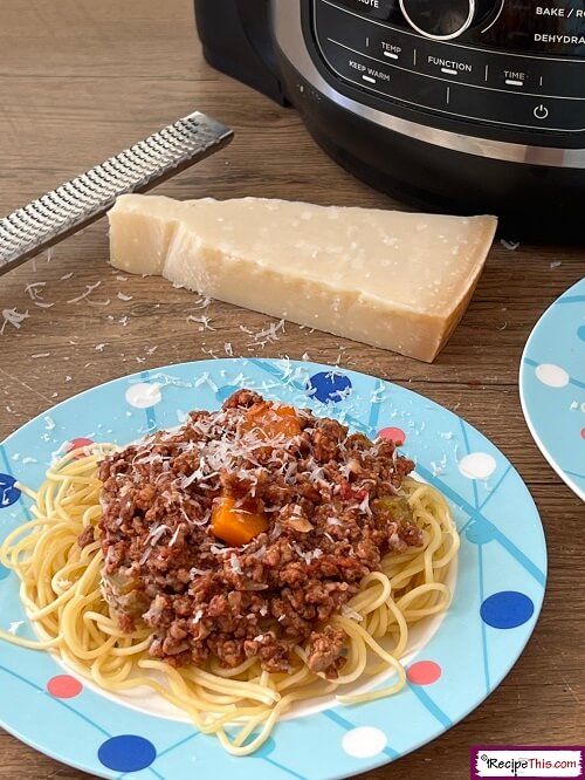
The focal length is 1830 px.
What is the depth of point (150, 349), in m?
0.934
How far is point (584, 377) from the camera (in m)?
0.845
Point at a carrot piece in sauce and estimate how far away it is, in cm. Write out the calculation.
Location: (272, 421)
Edges: (245, 418), (300, 424)
Apparent size = √((300 − 245)² + (424 − 418)²) = 55 px
Real size ≈ 2.4 cm
Depth = focal length × real size / apparent size = 1830 × 2.4 / 55 = 79.9 cm
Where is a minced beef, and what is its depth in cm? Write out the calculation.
Location: (266, 568)
Edges: (104, 568), (404, 500)
Apparent size = √((404 − 104)² + (568 − 500)²) = 308 px
Real size ≈ 12.5 cm
Depth = focal length × real size / apparent size = 1830 × 12.5 / 308 = 74.3 cm
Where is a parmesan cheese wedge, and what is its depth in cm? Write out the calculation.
Location: (312, 261)
Edges: (112, 233), (474, 286)
Apparent size = √((474 − 112)² + (286 − 233)²) = 366 px
Real size ≈ 19.0 cm
Depth = focal length × real size / apparent size = 1830 × 19.0 / 366 = 95.0 cm
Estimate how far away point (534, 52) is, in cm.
89.9
